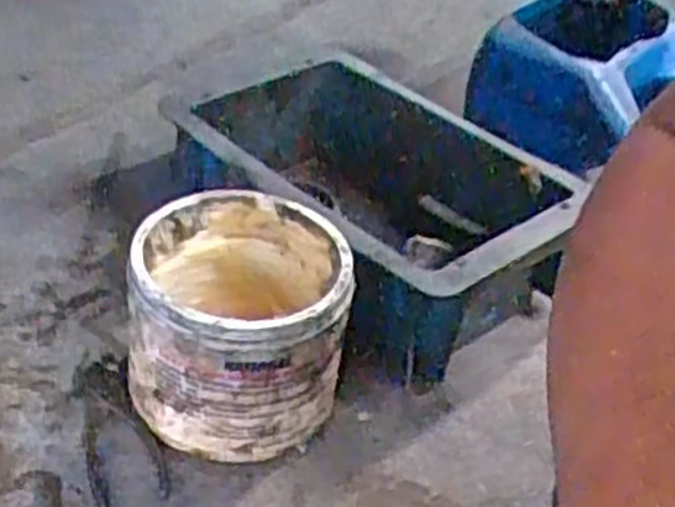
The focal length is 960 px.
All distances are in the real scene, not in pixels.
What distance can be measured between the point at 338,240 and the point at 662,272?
1.095ft

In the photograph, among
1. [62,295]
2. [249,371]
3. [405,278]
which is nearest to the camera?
[249,371]

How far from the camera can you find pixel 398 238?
86.2 cm

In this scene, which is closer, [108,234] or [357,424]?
[357,424]

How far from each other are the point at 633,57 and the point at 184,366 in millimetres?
591

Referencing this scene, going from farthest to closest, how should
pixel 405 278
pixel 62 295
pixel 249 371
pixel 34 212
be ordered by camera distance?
pixel 34 212, pixel 62 295, pixel 405 278, pixel 249 371

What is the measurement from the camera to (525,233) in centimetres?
73.7

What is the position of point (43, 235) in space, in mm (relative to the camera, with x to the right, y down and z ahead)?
(-267, -17, 853)

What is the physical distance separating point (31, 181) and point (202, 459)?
40.2 cm

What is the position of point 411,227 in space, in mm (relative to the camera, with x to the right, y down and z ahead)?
(65, -23, 868)

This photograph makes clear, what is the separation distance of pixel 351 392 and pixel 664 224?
367 mm

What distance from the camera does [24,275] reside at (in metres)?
0.808

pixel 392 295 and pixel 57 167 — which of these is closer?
pixel 392 295

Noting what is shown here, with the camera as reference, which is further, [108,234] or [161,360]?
[108,234]

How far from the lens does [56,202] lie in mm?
905

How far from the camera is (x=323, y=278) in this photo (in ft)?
2.408

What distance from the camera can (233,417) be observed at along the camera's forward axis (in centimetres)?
63.7

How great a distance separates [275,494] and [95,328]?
0.725ft

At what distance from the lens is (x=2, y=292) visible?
31.09 inches

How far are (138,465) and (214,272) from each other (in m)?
0.169

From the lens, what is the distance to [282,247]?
2.413 feet

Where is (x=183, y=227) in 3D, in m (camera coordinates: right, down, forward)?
(-0.112, -0.019, 0.693)

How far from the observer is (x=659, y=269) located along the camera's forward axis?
372 mm
